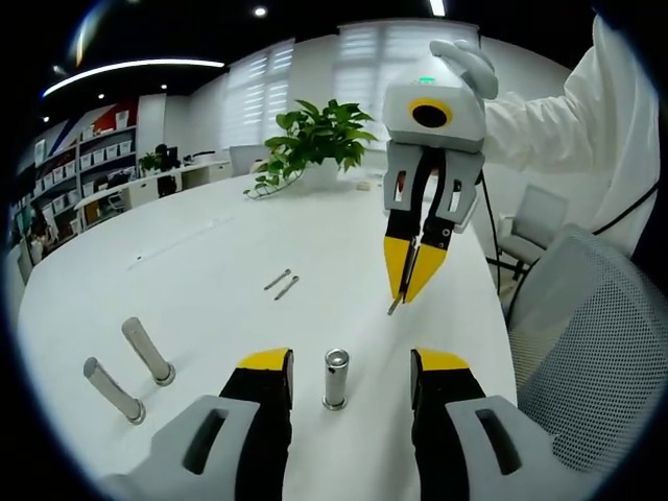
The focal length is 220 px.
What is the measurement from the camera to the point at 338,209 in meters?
0.603

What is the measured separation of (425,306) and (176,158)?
4009mm

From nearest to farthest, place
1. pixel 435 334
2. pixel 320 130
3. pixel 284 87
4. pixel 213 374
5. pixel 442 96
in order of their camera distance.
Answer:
pixel 442 96, pixel 213 374, pixel 435 334, pixel 320 130, pixel 284 87

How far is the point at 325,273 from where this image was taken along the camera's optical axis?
1.007ft

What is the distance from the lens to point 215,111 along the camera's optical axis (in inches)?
120.05

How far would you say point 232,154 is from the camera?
1.358 m

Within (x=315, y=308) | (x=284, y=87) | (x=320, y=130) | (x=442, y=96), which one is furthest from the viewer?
(x=284, y=87)

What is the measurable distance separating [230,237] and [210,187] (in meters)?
0.668

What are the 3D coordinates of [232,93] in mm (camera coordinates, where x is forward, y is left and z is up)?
(2762, 2081, 2897)

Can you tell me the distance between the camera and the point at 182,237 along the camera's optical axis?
14.58 inches

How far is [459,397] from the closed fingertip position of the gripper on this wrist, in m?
0.067

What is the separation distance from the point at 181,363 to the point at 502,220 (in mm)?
1922

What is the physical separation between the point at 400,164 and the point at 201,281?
11.17 inches

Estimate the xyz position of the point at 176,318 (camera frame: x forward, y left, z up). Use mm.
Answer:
(188, 195, -73)

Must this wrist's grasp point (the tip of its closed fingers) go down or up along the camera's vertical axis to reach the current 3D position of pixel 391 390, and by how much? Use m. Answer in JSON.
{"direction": "down", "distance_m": 0.054}

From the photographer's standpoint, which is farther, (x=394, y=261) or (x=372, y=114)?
(x=372, y=114)

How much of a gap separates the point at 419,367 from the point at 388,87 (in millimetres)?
157

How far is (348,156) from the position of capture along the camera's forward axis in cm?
75.2

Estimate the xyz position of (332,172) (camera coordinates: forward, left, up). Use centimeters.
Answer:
(77.7, 5.8, 30.3)

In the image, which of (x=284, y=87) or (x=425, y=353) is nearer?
(x=425, y=353)

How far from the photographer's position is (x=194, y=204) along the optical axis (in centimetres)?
59.1

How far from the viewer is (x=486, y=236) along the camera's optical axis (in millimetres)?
2024

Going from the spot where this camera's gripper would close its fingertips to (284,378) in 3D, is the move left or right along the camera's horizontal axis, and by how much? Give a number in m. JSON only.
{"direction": "left", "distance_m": 0.029}

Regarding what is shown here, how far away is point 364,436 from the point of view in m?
0.118

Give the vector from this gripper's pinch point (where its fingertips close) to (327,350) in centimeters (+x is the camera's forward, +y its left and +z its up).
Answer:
(7.6, 2.3, -3.0)

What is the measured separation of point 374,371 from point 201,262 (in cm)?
29.9

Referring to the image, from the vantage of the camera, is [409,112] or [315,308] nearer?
[409,112]
